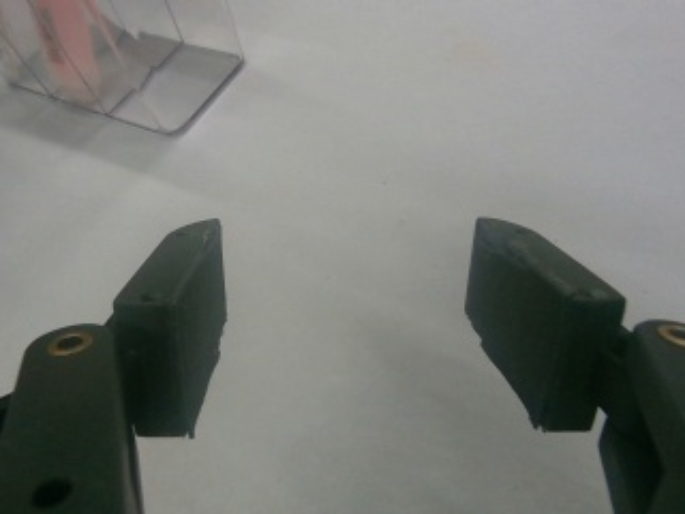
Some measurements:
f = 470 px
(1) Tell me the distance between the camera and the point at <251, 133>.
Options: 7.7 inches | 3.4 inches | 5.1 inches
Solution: 7.7 inches
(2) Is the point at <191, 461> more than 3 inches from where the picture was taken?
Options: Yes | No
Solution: Yes
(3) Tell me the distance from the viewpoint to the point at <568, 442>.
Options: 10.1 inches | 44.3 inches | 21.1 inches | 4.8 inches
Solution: 4.8 inches
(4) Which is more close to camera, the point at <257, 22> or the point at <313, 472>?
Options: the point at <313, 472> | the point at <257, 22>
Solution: the point at <313, 472>
